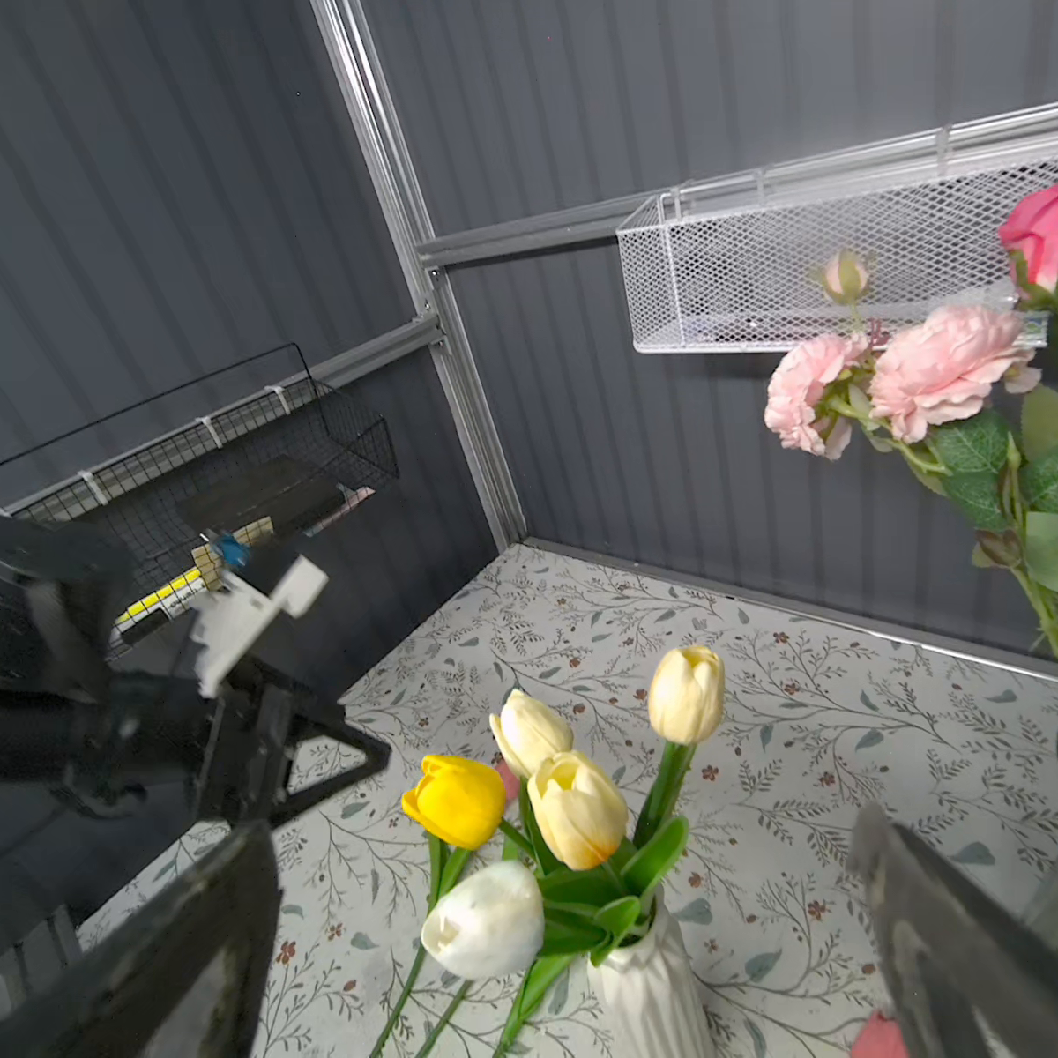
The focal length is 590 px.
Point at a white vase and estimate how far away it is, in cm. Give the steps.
Pixel: (643, 982)
Edge pixels: (600, 1001), (693, 973)
Size in the image = sqrt((693 - 600)**2 + (1001 - 973)**2) = 97 px
Physical size ~ 5.5 cm
Distance from the camera = focal length * physical size / size in the image = 590 * 5.5 / 97 = 33.5 cm
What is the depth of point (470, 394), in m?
0.944
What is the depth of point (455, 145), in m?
0.736
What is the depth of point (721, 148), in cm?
54.9
